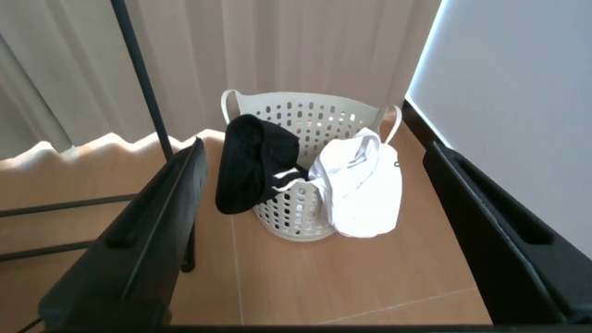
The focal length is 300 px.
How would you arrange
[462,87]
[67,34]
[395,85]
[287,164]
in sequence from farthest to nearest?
[395,85], [462,87], [67,34], [287,164]

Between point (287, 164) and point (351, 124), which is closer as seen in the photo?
point (287, 164)

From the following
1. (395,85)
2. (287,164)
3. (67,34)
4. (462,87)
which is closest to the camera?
(287,164)

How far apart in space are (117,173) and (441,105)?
1.238m

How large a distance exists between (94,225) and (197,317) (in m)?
0.461

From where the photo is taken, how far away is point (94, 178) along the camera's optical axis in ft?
3.507

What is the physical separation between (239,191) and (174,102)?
0.587 meters

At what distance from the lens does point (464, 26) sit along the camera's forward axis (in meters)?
0.998

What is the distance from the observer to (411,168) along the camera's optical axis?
117.4cm

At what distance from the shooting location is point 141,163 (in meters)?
1.131

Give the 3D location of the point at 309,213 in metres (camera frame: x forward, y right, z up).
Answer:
(0.769, 0.038, -0.122)

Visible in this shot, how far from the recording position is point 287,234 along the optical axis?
886mm

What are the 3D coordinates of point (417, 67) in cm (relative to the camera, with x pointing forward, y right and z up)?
(126.9, 51.8, 41.2)

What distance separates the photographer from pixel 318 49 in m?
1.083

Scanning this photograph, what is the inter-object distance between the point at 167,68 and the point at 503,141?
1.090 meters

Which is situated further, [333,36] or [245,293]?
[333,36]

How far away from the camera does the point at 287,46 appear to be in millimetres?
1047

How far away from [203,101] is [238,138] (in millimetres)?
553

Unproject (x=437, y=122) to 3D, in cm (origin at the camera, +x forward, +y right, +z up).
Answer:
(119.9, 56.7, 16.9)

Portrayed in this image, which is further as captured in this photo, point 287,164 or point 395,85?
point 395,85

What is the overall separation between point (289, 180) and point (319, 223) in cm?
22.1

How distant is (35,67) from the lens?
35.65 inches

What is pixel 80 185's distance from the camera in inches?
41.03
